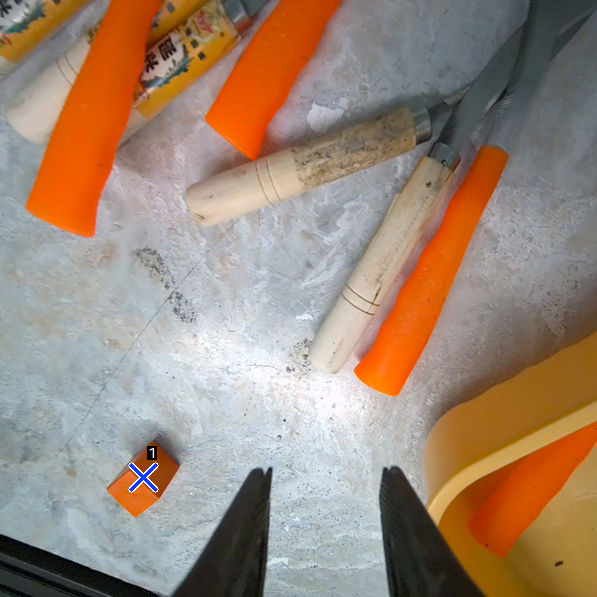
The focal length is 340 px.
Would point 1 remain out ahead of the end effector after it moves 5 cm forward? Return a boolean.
true
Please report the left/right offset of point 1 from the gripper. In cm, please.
left: 12.5 cm
